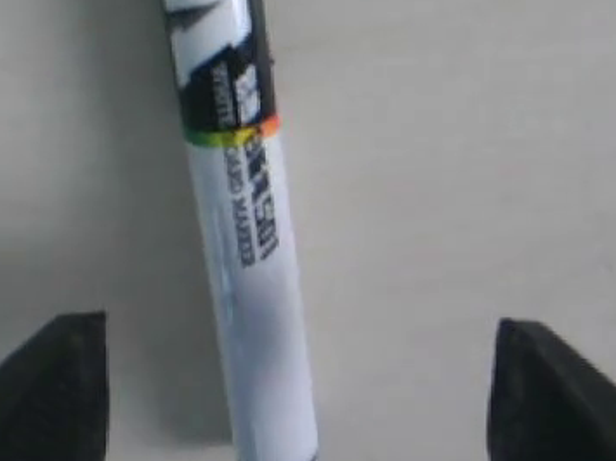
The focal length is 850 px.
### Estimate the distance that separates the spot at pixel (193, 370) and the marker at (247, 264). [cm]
about 3.6cm

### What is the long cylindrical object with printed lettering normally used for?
It is normally used for writing or drawing on a board.

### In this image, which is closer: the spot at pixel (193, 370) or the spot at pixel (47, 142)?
the spot at pixel (47, 142)

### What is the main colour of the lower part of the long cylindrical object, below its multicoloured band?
White

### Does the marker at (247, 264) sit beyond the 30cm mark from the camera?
no

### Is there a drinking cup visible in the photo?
No, there is no cup.

